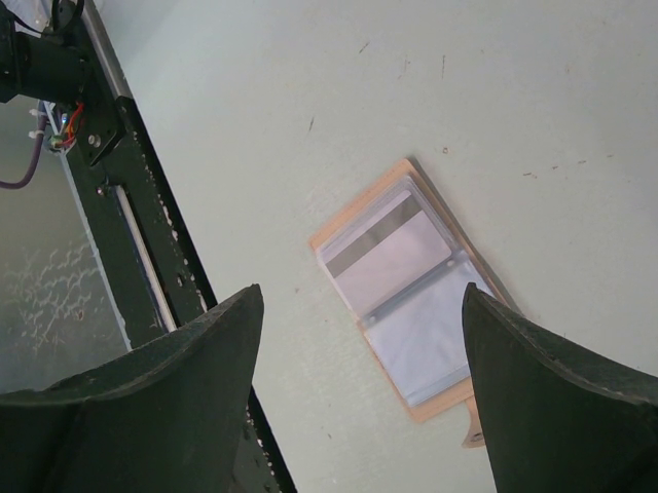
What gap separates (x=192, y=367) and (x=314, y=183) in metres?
0.276

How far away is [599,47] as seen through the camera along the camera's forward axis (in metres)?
0.243

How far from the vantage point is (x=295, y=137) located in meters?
0.367

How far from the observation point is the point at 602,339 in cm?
24.3

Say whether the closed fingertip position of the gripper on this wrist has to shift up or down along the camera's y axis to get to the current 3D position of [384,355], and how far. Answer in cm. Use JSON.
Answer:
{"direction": "down", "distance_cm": 6.1}

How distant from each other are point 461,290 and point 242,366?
0.194 meters

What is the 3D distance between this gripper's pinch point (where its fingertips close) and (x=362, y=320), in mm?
178

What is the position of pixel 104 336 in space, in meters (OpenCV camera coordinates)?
(-0.247, 0.099, 0.509)

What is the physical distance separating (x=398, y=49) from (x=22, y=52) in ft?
1.247

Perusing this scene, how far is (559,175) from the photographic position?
0.256m

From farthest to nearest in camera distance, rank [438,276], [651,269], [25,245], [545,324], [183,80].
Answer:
1. [25,245]
2. [183,80]
3. [438,276]
4. [545,324]
5. [651,269]

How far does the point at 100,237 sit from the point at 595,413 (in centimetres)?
53.7

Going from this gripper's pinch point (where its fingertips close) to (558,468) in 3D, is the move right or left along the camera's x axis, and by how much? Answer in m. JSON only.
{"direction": "right", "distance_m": 0.029}

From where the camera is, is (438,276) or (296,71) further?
(296,71)

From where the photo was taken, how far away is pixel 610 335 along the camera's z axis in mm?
241

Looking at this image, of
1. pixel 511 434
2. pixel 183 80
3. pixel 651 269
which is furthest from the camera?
pixel 183 80

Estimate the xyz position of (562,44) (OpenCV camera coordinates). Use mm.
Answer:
(141, -122, 254)

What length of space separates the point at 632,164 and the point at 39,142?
0.632 m

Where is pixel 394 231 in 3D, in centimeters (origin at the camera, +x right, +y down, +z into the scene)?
(4.6, -1.0, 30.7)

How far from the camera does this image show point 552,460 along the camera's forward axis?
7.5 cm

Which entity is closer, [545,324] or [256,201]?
[545,324]

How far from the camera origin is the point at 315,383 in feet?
1.171

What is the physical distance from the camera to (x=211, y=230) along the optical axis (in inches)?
16.62

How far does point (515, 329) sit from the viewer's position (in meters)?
0.100

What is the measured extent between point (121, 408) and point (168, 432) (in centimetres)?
1.8

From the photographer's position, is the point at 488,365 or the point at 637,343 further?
the point at 637,343

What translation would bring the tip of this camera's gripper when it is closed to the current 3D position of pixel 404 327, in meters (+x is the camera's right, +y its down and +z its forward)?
(0.042, 0.039, 0.157)
